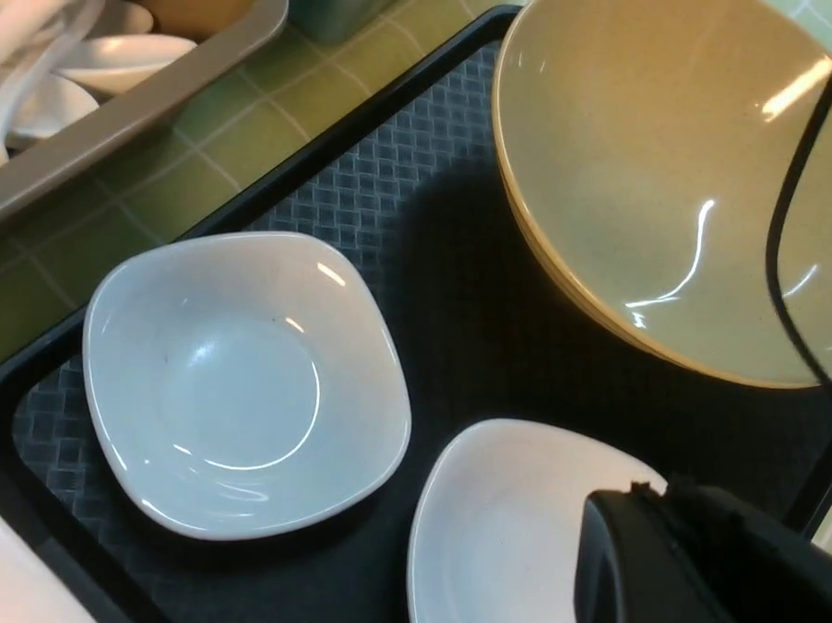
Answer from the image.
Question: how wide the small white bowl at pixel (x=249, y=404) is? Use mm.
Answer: 127 mm

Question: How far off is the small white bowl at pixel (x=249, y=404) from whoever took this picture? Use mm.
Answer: 359 mm

